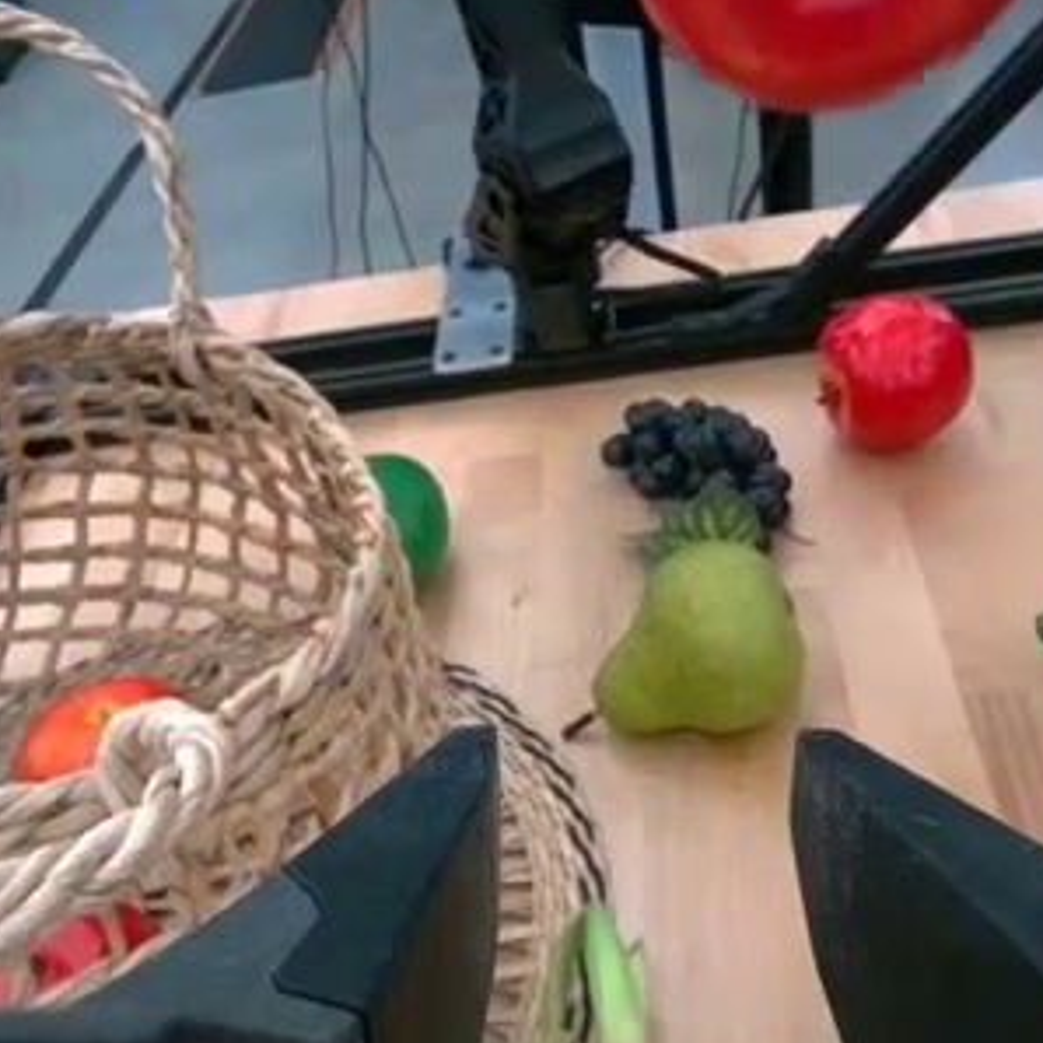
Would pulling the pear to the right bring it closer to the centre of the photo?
no
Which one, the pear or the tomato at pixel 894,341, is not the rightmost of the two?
the pear
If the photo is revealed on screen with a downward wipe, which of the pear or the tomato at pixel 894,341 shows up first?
the tomato
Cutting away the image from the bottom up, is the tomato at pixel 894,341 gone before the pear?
no
